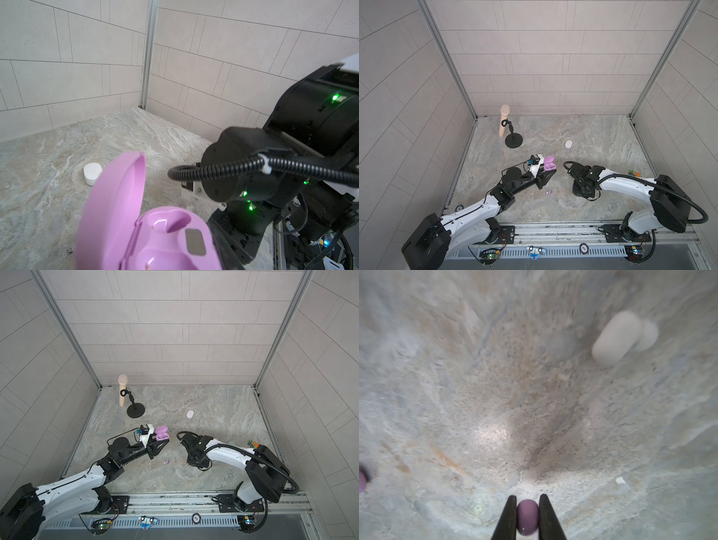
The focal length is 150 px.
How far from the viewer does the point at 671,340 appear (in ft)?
0.270

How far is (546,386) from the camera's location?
91 millimetres

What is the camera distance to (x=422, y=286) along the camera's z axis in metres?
0.077

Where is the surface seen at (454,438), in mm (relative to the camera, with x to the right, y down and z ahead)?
(-61, 23, 104)

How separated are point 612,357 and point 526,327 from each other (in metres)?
0.045

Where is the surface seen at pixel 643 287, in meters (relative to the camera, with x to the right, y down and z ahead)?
(0.047, -0.049, 0.076)

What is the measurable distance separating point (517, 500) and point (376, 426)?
0.394 feet

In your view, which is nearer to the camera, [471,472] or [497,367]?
[497,367]

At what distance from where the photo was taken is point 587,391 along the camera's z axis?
0.091 metres

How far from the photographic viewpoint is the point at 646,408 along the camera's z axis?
9.3cm

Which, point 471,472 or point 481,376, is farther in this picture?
point 471,472

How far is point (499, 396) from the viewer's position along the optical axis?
94 millimetres

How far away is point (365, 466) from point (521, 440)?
0.140 metres

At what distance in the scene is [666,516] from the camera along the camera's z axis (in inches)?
4.69

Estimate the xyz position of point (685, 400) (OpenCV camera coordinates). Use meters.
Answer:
(0.081, -0.002, 0.091)

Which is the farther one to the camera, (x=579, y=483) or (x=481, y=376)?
(x=579, y=483)

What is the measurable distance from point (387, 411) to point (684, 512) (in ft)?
0.739

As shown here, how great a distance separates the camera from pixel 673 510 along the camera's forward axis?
0.117m

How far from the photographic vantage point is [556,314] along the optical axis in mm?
80

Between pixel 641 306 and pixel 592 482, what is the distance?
10.1 cm

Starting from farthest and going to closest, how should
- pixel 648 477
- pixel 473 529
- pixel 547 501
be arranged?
1. pixel 473 529
2. pixel 648 477
3. pixel 547 501

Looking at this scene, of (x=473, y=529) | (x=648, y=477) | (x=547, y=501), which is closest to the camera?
(x=547, y=501)
